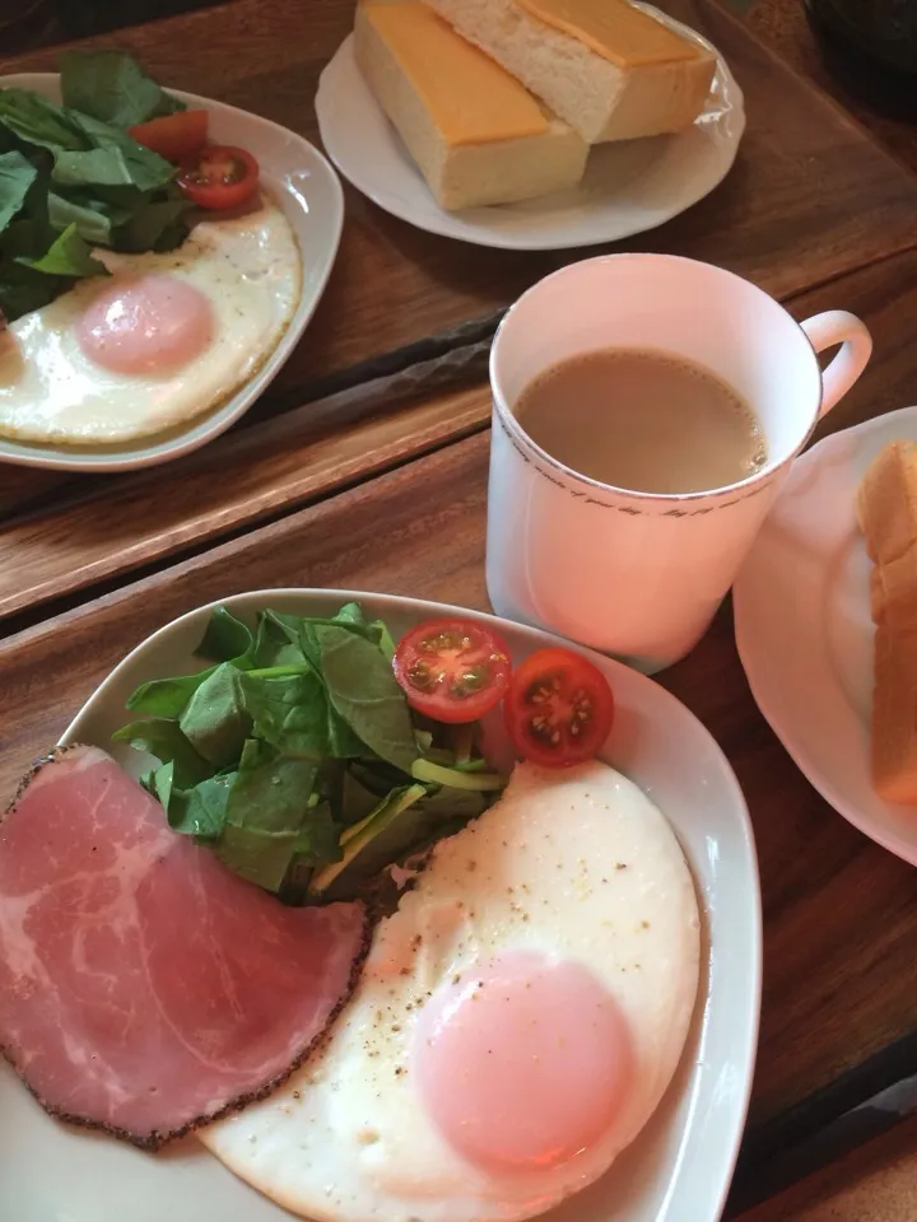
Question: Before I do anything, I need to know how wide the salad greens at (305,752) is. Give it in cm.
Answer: 8.6

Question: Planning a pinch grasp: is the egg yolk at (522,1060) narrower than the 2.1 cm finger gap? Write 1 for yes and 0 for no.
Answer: 0

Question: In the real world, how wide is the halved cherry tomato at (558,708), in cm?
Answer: 2.7

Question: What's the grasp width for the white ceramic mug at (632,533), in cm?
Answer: 7.4

